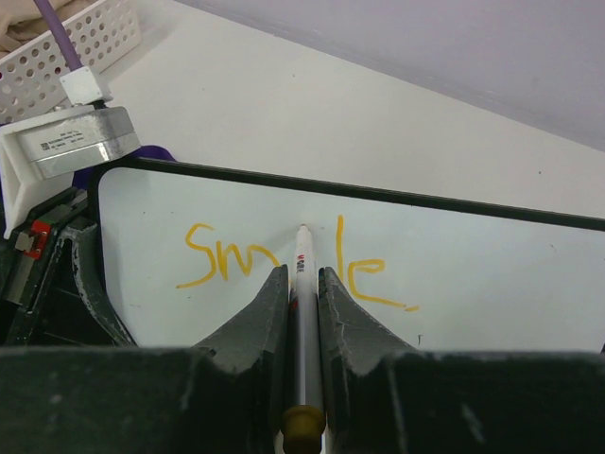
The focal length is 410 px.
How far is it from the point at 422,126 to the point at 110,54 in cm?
40.3

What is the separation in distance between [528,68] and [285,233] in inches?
17.69

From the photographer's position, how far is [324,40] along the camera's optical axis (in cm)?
58.0

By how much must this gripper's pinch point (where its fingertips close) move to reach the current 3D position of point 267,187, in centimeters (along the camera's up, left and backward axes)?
(3.7, 1.8, -6.1)

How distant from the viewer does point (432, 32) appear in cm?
51.3

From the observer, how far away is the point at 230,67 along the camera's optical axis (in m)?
0.55

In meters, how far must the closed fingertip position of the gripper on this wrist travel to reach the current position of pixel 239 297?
0.09

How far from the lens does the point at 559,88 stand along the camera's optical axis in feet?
1.65

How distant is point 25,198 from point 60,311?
0.07m

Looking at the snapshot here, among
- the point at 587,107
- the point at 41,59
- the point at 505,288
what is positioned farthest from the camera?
the point at 587,107

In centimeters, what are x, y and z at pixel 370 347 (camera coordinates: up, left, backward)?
(-2.3, -1.3, -7.7)

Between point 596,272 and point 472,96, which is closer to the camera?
point 596,272

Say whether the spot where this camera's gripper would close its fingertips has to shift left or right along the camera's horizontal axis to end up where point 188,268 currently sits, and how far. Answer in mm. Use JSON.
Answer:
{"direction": "left", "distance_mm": 64}

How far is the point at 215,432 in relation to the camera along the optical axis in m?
0.04

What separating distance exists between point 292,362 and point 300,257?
7.2cm

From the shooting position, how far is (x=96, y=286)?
225mm

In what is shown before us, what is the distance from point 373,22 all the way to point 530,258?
42.9 cm

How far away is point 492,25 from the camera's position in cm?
47.8

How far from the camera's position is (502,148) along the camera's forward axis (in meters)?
0.51

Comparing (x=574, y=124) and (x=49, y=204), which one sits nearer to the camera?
(x=49, y=204)

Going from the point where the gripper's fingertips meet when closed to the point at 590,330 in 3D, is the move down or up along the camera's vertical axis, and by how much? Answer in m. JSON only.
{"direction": "down", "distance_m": 0.041}

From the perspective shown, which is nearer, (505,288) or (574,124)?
(505,288)

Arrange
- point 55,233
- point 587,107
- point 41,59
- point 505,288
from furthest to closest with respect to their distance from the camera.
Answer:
point 587,107 → point 41,59 → point 505,288 → point 55,233

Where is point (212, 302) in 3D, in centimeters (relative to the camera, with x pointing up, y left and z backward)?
(-4.3, 5.1, -23.2)

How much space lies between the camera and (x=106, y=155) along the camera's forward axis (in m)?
0.19

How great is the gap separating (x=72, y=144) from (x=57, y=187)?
0.113 ft

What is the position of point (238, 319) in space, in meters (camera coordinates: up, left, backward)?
(-0.022, 0.015, -0.096)
